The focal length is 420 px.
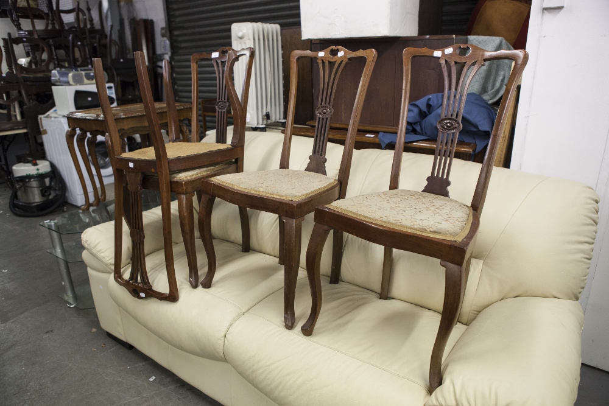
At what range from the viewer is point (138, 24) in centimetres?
474

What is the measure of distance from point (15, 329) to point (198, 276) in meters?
1.23

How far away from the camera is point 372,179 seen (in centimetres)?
169

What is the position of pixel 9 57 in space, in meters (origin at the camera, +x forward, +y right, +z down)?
(4.32, -3.04, -1.50)

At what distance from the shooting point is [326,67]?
5.44 feet

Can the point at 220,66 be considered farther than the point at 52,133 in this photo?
No

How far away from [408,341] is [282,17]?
3454 mm

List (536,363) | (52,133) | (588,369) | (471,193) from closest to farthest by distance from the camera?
(536,363)
(471,193)
(588,369)
(52,133)

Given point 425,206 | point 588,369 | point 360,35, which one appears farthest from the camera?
point 360,35

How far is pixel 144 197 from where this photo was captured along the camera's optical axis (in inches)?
100

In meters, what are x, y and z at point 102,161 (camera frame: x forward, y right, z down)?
(3.83, -1.84, -0.38)

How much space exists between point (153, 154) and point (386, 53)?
133cm

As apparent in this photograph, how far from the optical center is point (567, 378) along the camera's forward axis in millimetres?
976

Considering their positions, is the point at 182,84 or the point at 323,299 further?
the point at 182,84

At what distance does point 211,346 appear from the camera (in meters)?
1.44

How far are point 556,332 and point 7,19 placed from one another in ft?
22.5

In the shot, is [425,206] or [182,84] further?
[182,84]

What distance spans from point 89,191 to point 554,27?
367cm

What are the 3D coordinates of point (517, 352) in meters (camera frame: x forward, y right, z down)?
(1.01, 0.52, 0.36)

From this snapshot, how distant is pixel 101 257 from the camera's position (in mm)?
1853

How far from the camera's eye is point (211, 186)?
1548 millimetres

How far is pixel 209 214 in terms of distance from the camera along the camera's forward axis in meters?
1.67

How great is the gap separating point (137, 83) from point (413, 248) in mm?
4808
